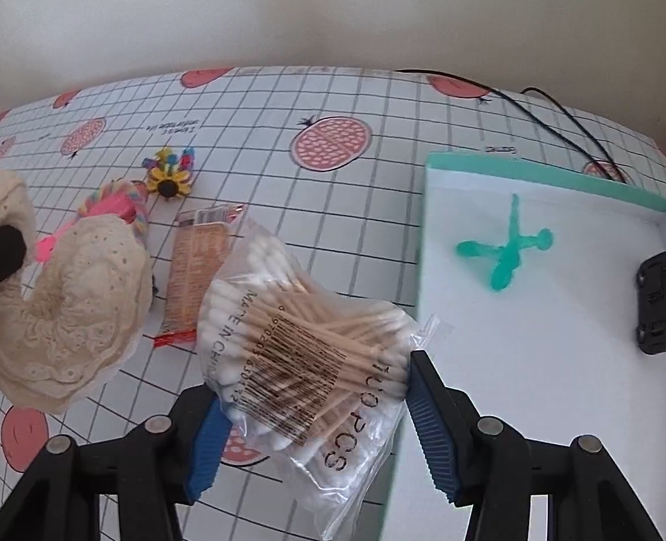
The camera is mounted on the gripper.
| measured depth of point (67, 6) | 388 millimetres |
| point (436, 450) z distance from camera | 80 millimetres |
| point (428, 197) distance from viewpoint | 244 millimetres |
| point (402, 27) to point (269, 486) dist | 472 millimetres |
